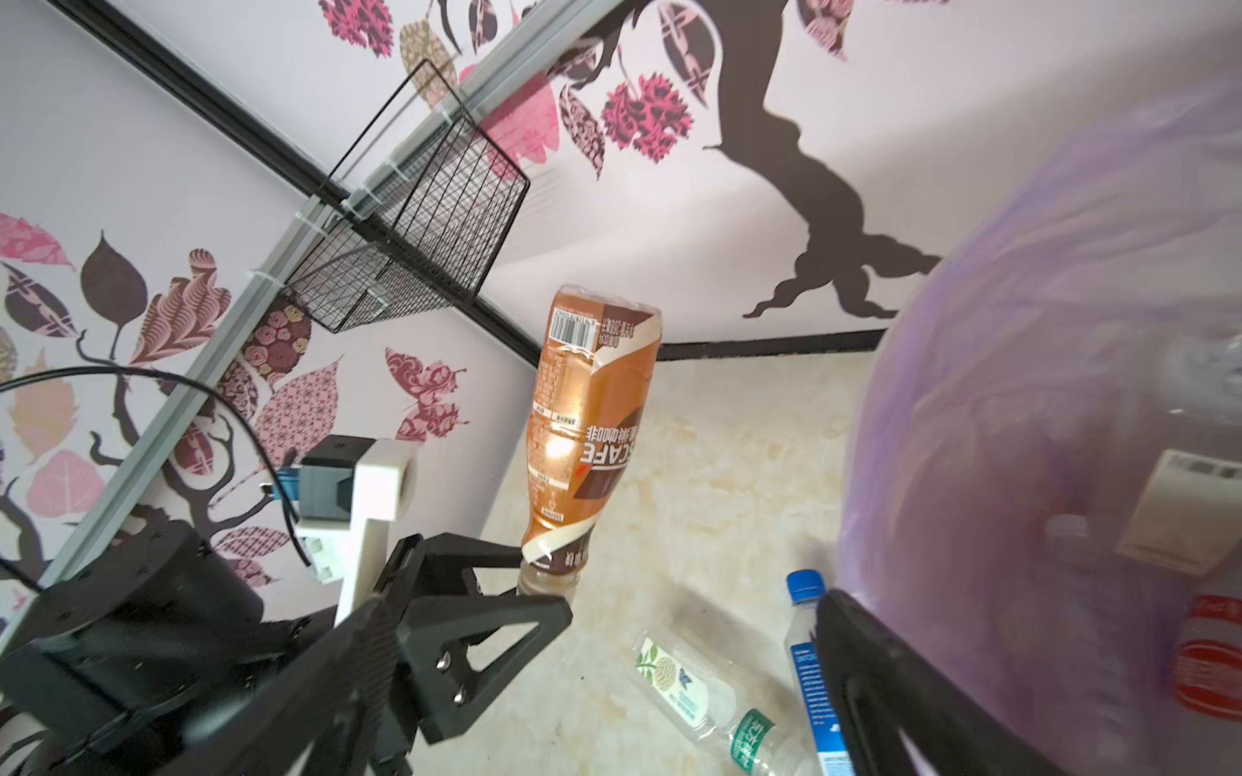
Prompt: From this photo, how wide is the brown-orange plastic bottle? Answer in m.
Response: ~0.052 metres

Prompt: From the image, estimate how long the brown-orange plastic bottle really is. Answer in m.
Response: ~0.149 metres

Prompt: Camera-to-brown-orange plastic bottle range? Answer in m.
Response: ~0.196 metres

